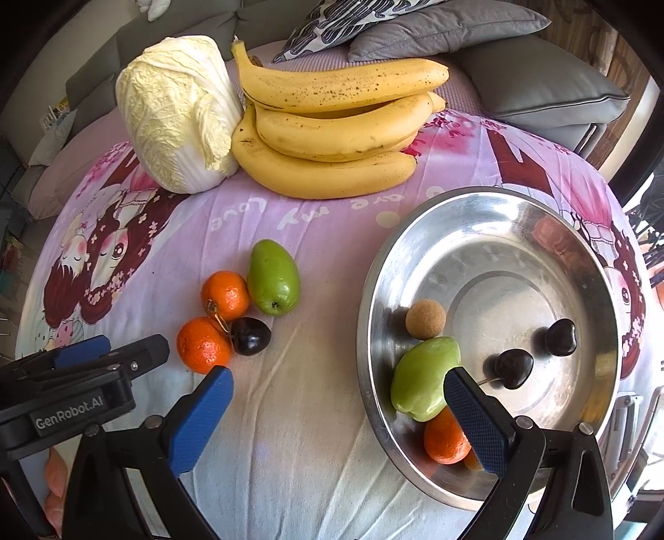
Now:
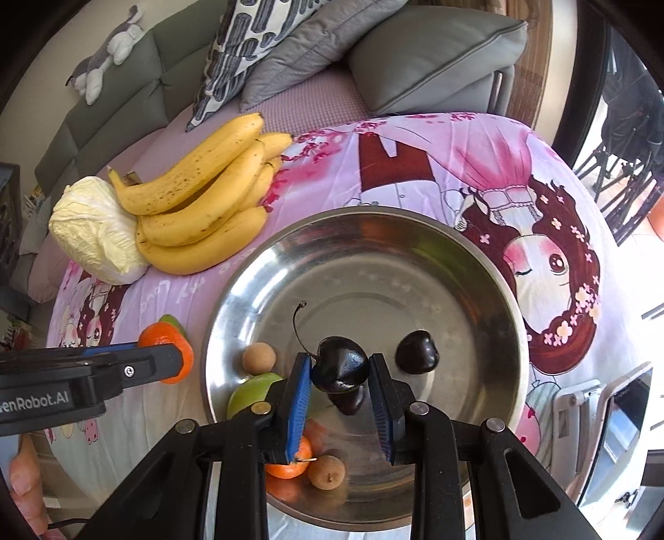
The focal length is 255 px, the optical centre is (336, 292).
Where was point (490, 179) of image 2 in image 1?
[588, 213]
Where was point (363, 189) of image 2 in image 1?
[503, 181]
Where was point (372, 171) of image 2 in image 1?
[507, 167]
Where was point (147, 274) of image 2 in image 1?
[221, 186]
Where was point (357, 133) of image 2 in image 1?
[484, 127]
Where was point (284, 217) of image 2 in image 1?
[431, 176]
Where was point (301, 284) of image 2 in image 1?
[464, 249]
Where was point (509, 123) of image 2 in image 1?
[592, 170]
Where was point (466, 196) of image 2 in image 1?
[575, 220]
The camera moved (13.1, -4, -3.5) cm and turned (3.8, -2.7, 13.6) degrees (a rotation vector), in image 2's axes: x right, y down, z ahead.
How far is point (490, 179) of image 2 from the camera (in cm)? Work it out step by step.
In image 1: (588, 213)
Lens distortion: too large to triangulate
Depth by eye ~ 22.0 cm
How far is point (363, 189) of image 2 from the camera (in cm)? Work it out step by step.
In image 1: (503, 181)
Lens distortion: too large to triangulate
Depth by eye ~ 25.0 cm
